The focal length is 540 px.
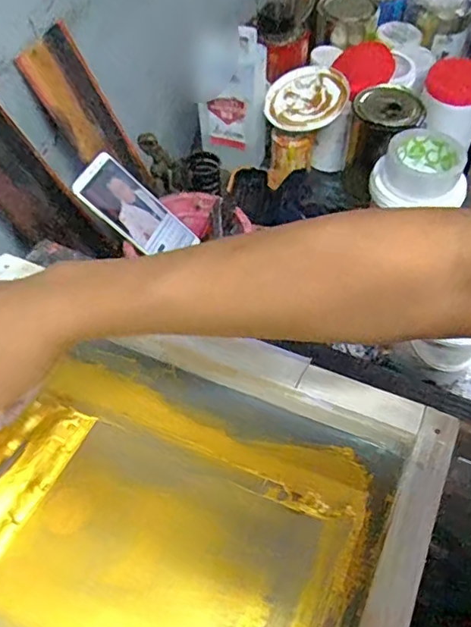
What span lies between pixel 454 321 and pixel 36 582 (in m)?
0.346

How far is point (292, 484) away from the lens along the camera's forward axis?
0.434 m

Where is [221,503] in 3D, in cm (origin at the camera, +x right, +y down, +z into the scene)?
(-1.1, 15.4, 42.4)

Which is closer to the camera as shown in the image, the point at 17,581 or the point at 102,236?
the point at 17,581

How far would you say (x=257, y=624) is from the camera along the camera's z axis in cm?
37.0

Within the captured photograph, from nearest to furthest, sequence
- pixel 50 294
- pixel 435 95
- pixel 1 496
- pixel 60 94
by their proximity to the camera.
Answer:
pixel 50 294 → pixel 1 496 → pixel 60 94 → pixel 435 95

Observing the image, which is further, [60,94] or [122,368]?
[60,94]

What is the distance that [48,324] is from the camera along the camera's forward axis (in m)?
0.325

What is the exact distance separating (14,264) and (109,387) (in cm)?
15.9

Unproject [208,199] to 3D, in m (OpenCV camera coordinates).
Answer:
(-0.033, -0.144, 0.705)

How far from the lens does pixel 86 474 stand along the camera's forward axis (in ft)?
1.452

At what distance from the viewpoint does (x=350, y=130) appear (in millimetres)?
860

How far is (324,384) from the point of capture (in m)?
0.452

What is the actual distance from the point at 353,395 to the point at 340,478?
71mm

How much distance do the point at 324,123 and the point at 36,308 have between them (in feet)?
2.122

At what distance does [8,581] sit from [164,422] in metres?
0.165

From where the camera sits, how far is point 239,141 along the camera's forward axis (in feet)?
2.888

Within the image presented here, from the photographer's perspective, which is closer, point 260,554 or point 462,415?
point 260,554

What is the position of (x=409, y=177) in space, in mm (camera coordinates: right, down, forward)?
(224, -173, 688)

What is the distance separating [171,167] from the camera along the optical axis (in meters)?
0.735

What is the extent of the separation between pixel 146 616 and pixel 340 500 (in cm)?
17.1

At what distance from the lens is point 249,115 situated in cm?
85.1

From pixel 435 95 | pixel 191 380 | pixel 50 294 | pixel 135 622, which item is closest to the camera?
pixel 50 294
